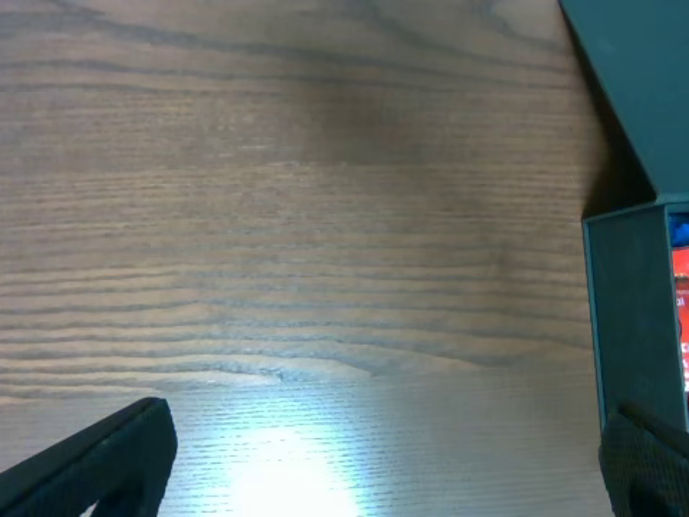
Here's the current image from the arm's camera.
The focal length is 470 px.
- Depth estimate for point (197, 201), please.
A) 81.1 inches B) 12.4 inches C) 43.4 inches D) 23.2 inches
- B
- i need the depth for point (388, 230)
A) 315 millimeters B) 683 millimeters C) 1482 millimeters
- A
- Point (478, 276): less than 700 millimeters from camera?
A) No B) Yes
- B
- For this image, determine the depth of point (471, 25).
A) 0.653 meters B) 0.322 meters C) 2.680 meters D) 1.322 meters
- B
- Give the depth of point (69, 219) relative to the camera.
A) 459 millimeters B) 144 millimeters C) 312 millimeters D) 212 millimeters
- C
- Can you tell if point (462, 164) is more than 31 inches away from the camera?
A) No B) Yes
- A
